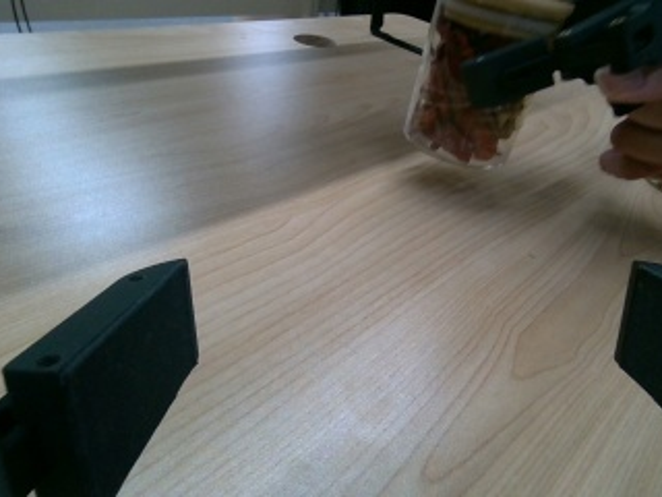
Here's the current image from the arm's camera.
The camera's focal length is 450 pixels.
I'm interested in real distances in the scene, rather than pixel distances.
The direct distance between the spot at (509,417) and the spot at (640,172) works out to 19 cm.
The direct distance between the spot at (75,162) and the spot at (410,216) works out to 20 cm.
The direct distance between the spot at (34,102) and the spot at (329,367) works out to 29 cm.
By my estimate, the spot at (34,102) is 32 cm from the camera.
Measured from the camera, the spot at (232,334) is 18 cm away.
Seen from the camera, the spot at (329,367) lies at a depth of 17 cm.
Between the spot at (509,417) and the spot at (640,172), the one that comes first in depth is the spot at (509,417).
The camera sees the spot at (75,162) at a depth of 27 cm.
